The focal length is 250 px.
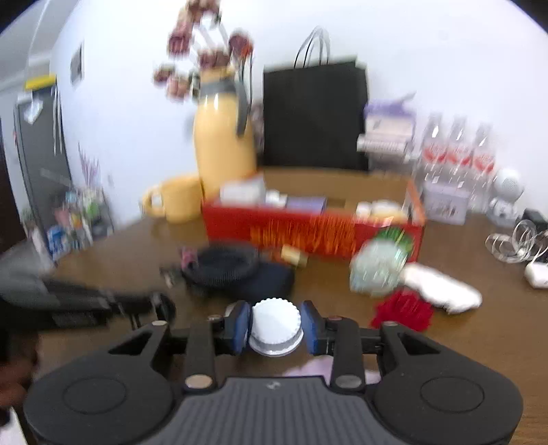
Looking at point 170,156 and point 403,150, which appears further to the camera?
point 170,156

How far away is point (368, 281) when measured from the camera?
0.854 feet

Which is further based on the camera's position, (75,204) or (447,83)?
(75,204)

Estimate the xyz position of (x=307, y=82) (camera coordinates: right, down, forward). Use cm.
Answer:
(7.5, -36.3, 48.0)

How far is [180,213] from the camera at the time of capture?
0.509 meters

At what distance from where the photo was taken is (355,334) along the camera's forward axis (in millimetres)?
83

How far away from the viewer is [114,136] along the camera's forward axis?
118.3 cm

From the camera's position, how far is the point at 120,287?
318 mm

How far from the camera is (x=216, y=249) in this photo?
0.315m

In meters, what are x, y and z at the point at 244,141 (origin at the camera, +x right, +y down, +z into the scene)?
(-0.062, -0.218, 0.498)

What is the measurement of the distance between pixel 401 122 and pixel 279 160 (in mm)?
308

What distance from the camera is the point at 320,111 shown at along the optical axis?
0.496 metres

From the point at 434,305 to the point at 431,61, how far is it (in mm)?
534

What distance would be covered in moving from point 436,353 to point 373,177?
46.0 cm

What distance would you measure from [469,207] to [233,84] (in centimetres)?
59.3

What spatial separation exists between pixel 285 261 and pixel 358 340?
10.37 inches

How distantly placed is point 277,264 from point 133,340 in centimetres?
22.7

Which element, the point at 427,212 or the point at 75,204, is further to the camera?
the point at 75,204

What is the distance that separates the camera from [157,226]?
1.644 ft

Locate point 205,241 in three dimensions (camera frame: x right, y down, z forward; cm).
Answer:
(-11.5, -0.7, 42.0)

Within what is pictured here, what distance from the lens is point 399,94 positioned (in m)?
0.467

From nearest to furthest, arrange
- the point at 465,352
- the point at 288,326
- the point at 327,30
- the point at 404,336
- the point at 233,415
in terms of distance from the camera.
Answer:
the point at 233,415, the point at 404,336, the point at 288,326, the point at 465,352, the point at 327,30

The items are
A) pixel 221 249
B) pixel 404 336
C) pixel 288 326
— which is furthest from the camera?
pixel 221 249
